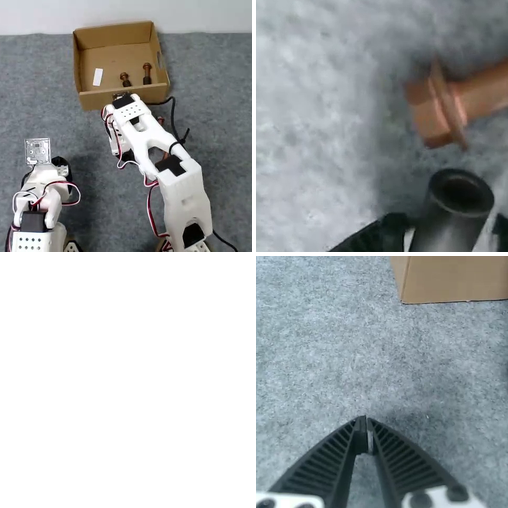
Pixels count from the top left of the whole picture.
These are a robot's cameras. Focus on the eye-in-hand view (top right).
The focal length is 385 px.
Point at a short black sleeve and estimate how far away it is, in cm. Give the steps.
Location: (448, 232)
Endpoints: (417, 221), (476, 241)
Apparent span = √((476 - 417)² + (241 - 221)²) = 62 px
Real span ≈ 1.7 cm
Depth = focal length × real span / apparent span = 385 × 1.7 / 62 = 10.6 cm
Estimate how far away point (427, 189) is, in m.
0.112
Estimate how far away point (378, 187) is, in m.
0.111
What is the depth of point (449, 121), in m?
0.080
